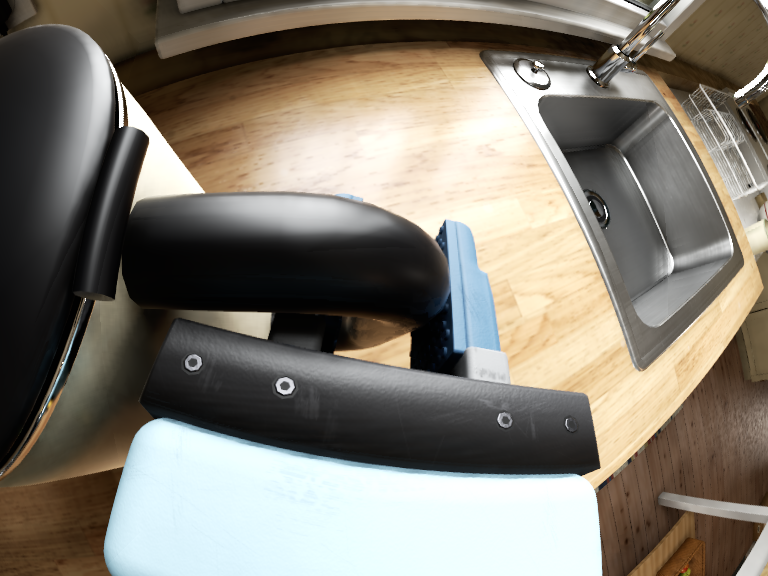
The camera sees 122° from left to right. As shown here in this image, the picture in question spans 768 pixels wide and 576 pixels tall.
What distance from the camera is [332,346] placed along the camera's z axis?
0.09 meters

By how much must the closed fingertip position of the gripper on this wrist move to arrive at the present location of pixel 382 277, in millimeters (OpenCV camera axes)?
(-3, 13, -66)

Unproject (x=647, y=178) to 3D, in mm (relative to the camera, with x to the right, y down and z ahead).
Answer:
(634, -263, 682)

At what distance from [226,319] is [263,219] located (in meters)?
0.07

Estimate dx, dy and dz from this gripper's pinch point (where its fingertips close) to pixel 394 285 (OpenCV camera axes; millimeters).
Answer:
(-1, 14, -63)

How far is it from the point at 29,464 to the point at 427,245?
9.5 cm

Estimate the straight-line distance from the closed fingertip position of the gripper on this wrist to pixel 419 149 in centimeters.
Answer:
28.3

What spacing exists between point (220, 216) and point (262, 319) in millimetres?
123

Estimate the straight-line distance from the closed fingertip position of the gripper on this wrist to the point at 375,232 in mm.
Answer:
67

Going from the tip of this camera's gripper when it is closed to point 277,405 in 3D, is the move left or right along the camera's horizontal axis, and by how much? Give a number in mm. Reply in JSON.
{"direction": "left", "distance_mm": 21}

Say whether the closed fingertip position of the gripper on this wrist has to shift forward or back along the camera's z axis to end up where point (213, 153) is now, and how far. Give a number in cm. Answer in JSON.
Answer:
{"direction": "forward", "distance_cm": 19.4}

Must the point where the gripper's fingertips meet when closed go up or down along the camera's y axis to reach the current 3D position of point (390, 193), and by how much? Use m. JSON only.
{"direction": "up", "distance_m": 0.080}

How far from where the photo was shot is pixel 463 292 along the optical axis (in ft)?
0.32

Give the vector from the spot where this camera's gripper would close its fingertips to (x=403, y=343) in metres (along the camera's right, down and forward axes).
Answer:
(0.015, 0.064, 0.189)

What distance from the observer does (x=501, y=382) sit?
3.10 inches

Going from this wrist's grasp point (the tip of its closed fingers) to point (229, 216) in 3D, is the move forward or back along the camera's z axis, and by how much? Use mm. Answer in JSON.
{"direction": "back", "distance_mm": 73}

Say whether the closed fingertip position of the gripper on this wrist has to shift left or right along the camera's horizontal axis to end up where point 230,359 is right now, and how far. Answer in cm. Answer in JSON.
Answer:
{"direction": "left", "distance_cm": 3.1}

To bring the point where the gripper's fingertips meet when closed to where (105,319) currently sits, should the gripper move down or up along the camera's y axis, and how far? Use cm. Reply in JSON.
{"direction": "down", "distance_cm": 2.0}

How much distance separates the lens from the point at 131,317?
0.195ft

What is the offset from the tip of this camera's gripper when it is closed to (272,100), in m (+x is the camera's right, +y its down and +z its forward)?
(-0.127, -0.195, 0.224)
